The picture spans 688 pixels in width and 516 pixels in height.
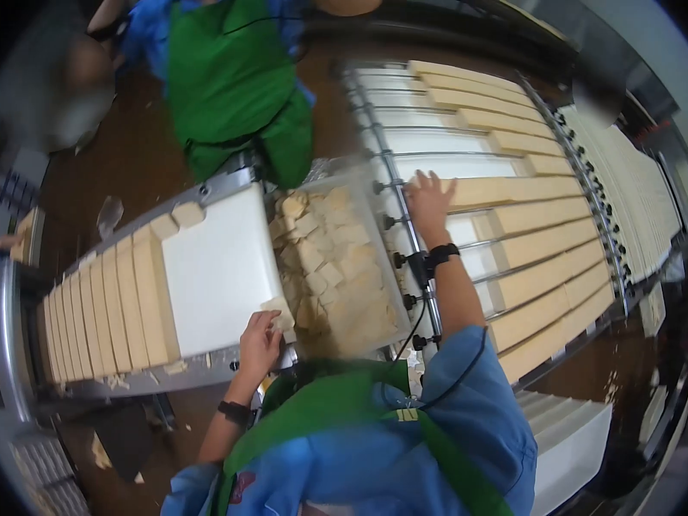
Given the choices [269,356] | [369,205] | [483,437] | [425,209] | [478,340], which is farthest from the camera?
[369,205]

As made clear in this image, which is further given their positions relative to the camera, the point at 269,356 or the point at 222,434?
the point at 269,356

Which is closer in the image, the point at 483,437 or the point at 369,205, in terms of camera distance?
the point at 483,437

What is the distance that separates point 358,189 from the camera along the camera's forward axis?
1.056m

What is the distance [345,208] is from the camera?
112.9cm

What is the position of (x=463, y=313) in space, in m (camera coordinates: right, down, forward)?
(0.201, 0.093, 0.405)

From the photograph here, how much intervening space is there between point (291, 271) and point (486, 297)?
60.7cm

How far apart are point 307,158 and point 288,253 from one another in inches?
13.98

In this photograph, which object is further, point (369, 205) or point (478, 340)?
point (369, 205)

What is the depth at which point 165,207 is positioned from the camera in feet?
2.109

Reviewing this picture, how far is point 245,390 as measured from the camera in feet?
1.296

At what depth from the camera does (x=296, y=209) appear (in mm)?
862

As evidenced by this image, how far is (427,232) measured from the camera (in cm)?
52.1

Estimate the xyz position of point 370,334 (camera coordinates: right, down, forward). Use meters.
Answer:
(0.095, 0.278, 0.931)

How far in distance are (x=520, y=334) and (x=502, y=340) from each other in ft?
0.210

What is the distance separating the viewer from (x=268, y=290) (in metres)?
0.635

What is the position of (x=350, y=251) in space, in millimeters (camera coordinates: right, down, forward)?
(25, -24, 979)

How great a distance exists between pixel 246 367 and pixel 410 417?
31.1 centimetres

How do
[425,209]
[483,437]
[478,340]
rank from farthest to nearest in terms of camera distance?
[425,209]
[478,340]
[483,437]

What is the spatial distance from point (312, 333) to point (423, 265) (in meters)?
0.499

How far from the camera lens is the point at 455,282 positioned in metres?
0.435

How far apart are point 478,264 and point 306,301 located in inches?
20.89

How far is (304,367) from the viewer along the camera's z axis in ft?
1.908
